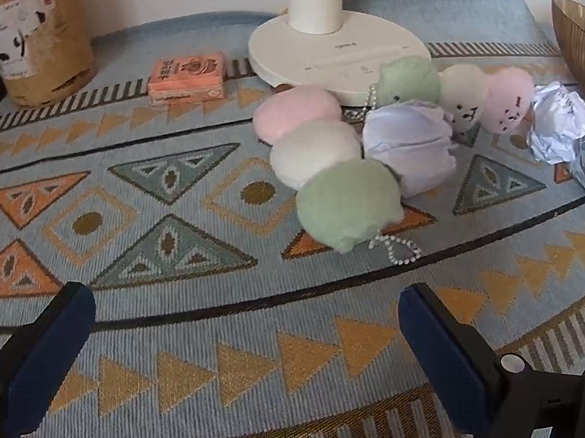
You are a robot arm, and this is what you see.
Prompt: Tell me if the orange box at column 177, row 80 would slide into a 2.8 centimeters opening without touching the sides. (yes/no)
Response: no

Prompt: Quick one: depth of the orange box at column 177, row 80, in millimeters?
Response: approximately 257 millimeters

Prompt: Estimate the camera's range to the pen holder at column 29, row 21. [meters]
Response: approximately 0.236 meters

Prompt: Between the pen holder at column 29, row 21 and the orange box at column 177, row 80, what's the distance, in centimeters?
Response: approximately 13.7 centimeters

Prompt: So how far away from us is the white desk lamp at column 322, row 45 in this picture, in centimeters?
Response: approximately 28.3 centimeters

